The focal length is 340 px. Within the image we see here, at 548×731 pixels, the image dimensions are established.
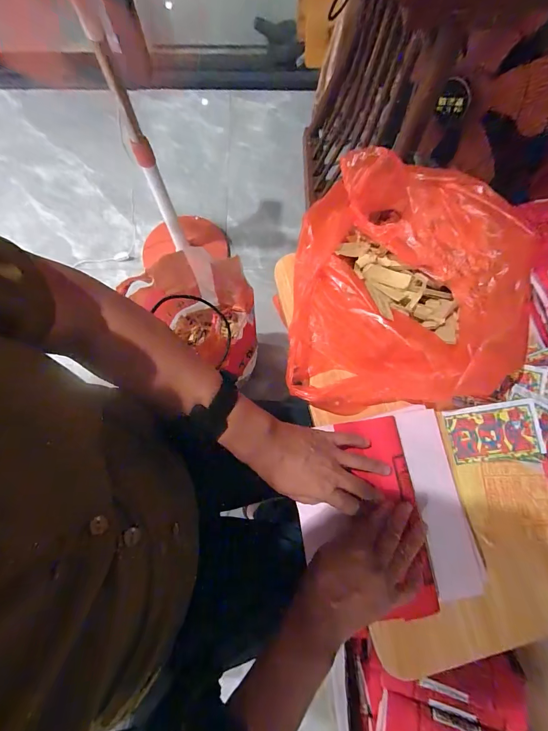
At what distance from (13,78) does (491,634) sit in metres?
2.225

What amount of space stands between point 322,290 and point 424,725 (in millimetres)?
657

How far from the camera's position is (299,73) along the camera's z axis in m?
1.270

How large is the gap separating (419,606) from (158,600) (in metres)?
0.272

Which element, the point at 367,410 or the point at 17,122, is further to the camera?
the point at 17,122

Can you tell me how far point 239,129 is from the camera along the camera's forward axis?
1299mm

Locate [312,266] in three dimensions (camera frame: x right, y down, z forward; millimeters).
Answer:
(53, -136, 461)

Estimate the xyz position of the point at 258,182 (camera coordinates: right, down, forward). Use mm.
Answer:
(-58, -696, 1277)

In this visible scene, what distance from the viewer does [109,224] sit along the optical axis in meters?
1.183

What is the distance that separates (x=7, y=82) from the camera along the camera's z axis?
4.520ft

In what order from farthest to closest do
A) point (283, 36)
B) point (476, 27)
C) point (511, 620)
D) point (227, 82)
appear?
point (227, 82) → point (283, 36) → point (476, 27) → point (511, 620)

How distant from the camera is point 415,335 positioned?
40.4 cm

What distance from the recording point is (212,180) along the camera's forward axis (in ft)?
4.236

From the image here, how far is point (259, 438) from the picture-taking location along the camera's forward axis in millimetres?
347

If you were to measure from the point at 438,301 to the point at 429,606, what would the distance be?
0.367m

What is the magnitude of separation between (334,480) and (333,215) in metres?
0.348

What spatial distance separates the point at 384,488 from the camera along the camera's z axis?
0.404 metres

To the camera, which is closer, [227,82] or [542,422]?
[542,422]

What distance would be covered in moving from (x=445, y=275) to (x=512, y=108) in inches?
29.40

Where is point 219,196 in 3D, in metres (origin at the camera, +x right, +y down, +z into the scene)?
(-0.212, -0.660, 1.314)

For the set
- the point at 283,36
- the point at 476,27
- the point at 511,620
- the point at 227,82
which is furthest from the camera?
the point at 227,82

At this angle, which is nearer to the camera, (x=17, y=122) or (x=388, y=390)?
(x=388, y=390)

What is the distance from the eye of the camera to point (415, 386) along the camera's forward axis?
1.357 feet
